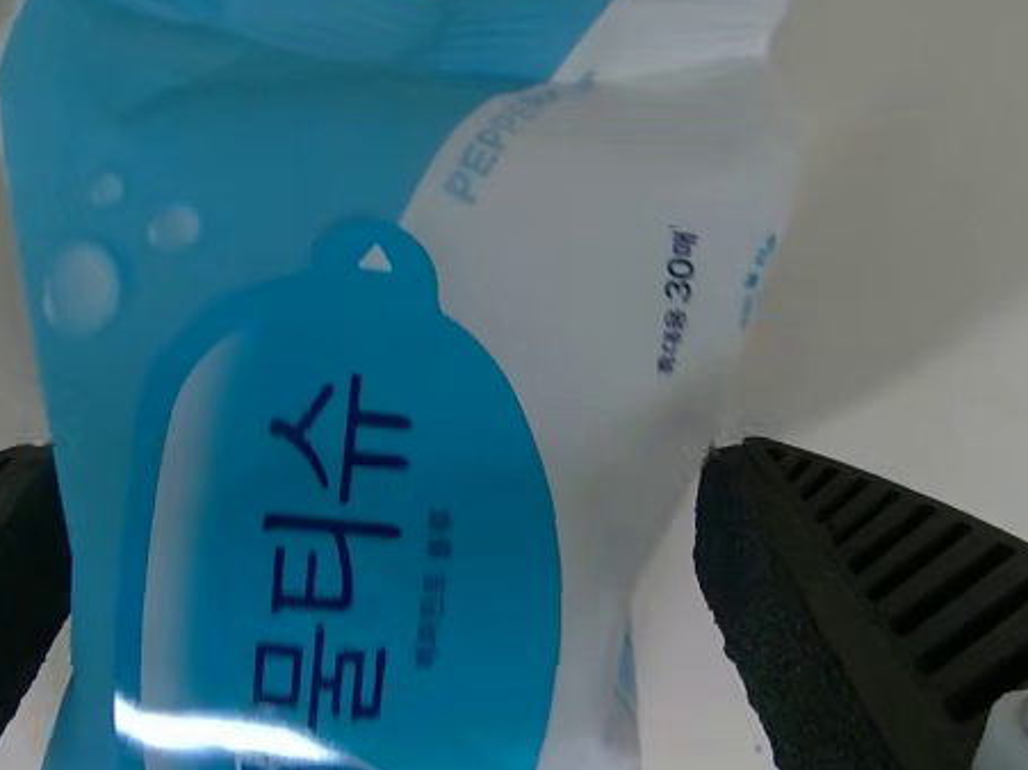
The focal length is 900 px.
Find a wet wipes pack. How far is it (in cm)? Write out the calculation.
Location: (395, 263)
Endpoints: (49, 413), (714, 413)
Span in the image = 714 - 49 = 665 px
Actual span ≈ 6.9 cm
Distance = focal length · actual span / span in the image = 900 · 6.9 / 665 = 9.3 cm
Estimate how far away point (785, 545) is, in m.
0.091
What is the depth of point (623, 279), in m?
0.091
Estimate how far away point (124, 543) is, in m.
0.092
